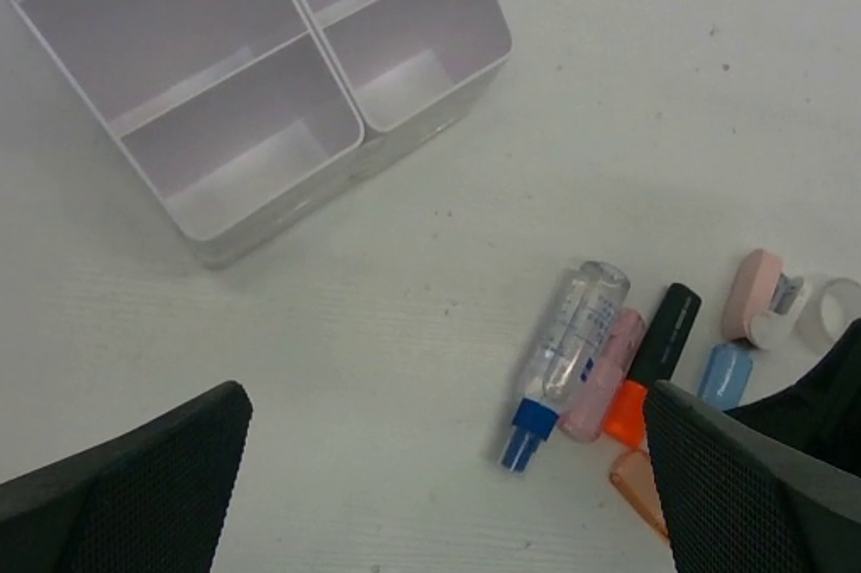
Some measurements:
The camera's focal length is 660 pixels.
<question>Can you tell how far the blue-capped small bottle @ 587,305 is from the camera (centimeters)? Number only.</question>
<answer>37.5</answer>
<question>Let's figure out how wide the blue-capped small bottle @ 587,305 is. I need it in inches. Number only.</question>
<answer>1.3</answer>
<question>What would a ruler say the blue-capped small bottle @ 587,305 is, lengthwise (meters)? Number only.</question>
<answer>0.128</answer>
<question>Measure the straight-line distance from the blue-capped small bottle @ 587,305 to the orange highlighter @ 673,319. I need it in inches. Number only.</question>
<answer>2.6</answer>
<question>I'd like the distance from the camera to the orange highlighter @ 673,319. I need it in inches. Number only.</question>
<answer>15.9</answer>
